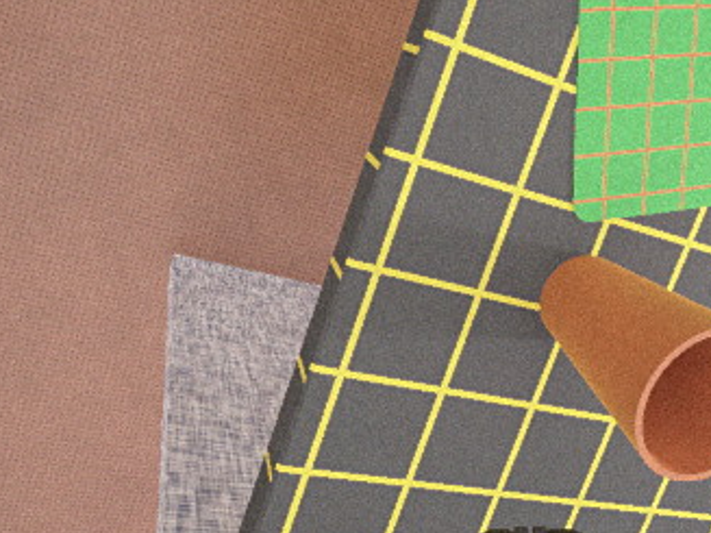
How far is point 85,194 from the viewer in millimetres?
1078

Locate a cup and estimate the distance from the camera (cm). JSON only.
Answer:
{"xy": [638, 342], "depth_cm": 28.8}

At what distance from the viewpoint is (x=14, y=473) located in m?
1.204

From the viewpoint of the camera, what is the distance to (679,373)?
33.7 centimetres

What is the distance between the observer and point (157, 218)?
1.109 m

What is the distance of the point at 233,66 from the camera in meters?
1.052

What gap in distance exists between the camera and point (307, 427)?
374mm

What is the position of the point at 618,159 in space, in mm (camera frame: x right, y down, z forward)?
(130, -53, 356)

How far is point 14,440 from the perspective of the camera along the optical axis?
1.186 m

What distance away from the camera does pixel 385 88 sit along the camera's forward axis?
1.103 metres
